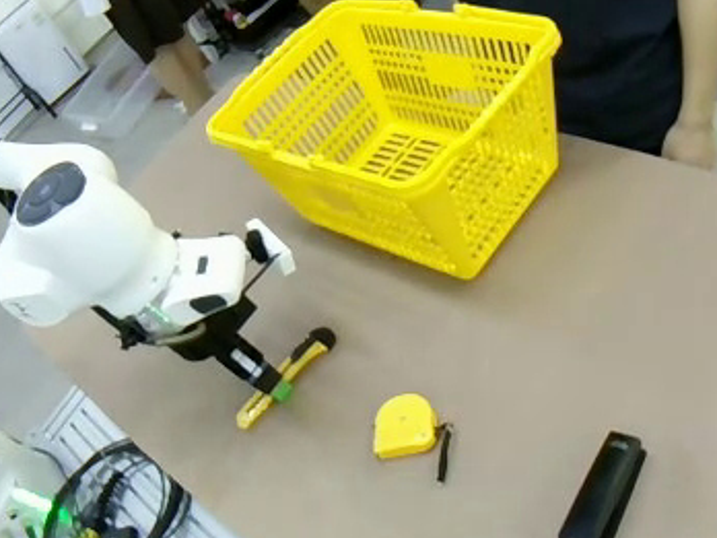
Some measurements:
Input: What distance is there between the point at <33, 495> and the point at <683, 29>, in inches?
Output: 44.2 inches
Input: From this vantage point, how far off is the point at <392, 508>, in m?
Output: 0.669 metres
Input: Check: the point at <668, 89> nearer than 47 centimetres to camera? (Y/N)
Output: N
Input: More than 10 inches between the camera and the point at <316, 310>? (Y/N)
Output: Y
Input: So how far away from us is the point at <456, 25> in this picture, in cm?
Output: 79.9 centimetres
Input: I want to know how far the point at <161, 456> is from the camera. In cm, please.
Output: 83.5 centimetres
